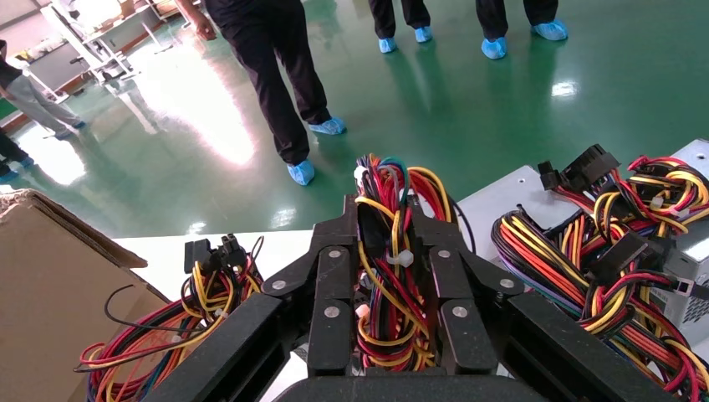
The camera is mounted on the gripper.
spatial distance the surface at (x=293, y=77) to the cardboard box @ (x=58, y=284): 1.69 m.
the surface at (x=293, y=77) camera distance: 1.83 m.
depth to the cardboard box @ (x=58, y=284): 0.30 m.
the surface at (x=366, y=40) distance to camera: 2.95 m.
